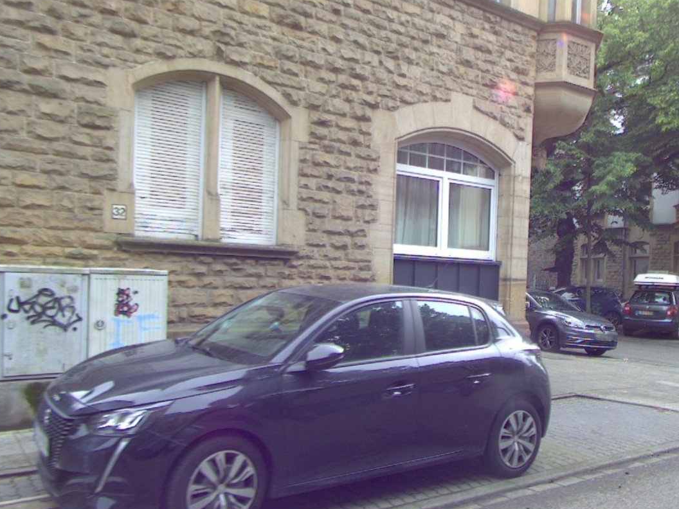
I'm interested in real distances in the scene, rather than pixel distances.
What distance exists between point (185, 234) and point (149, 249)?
1.37 feet

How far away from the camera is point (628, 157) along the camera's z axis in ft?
63.2

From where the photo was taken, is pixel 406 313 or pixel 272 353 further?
pixel 406 313

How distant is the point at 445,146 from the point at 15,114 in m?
6.25

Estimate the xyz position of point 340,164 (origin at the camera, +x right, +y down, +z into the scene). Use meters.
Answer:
(0.02, -1.10, 8.11)

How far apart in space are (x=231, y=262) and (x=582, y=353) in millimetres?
8662

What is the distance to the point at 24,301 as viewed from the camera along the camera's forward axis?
558cm

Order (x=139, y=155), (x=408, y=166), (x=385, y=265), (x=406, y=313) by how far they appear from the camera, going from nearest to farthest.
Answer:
1. (x=406, y=313)
2. (x=139, y=155)
3. (x=385, y=265)
4. (x=408, y=166)

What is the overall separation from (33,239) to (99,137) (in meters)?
1.16

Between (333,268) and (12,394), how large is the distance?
3.89 meters

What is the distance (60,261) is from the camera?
18.9 feet

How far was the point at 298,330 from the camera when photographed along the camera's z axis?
4.10 metres

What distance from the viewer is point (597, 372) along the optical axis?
999 cm

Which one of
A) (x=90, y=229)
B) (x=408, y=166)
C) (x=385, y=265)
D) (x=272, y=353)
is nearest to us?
(x=272, y=353)

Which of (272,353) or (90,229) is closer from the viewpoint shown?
(272,353)

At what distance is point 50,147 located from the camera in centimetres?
615

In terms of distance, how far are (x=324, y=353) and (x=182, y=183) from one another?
377cm

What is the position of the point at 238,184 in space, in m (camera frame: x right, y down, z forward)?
(-1.18, -0.79, 7.49)

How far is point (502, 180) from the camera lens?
32.8ft

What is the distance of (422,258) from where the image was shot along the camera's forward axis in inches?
360

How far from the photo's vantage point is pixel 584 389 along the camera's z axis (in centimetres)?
831

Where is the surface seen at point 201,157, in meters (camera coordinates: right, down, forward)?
(-1.53, -1.03, 7.13)

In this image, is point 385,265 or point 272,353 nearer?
point 272,353
